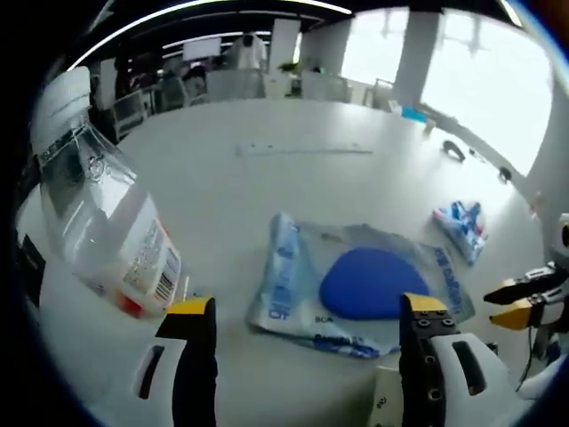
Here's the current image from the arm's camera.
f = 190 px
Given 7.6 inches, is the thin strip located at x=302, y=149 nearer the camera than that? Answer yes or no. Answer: No
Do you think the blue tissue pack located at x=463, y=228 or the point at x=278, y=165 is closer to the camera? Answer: The blue tissue pack located at x=463, y=228
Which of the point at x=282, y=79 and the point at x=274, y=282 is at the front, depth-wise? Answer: The point at x=274, y=282
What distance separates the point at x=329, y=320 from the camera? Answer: 5.2 inches
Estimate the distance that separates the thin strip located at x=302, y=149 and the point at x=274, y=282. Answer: 11.0 inches
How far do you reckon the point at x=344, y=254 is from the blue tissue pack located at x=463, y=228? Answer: 7.8 inches
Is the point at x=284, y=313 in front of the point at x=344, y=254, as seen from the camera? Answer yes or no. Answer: Yes
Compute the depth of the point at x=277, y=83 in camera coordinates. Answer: 95.5 inches
